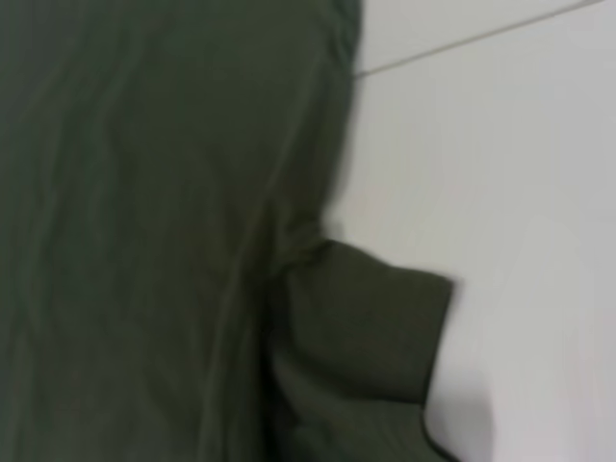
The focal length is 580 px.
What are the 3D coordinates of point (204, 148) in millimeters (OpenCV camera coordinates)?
(-77, -59, 412)

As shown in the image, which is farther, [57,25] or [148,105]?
[57,25]

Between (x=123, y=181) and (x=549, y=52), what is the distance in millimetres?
296

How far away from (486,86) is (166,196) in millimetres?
220

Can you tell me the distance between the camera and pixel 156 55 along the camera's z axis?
1.598ft

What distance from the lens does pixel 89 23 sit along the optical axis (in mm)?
554

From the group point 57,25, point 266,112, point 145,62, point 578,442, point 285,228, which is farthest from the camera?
point 57,25

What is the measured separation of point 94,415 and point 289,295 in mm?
136

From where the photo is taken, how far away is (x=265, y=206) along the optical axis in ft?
1.187

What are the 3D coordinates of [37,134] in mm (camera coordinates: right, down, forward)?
(-236, -83, 502)

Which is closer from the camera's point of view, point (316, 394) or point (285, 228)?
point (316, 394)

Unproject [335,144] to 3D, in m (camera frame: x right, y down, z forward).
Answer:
(0.014, -0.055, 0.368)

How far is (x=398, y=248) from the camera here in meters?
0.317

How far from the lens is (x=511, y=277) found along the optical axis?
285 mm

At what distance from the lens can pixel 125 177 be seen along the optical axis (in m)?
0.430

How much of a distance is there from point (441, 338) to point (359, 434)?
2.38 inches

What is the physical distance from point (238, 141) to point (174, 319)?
0.424 ft

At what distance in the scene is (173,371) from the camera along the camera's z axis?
1.104 feet

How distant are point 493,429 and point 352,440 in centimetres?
6.5

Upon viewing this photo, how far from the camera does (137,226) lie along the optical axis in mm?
402

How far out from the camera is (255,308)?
0.326 metres

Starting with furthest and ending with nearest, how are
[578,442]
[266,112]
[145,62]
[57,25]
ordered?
[57,25] > [145,62] > [266,112] > [578,442]

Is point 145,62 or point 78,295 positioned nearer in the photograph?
point 78,295
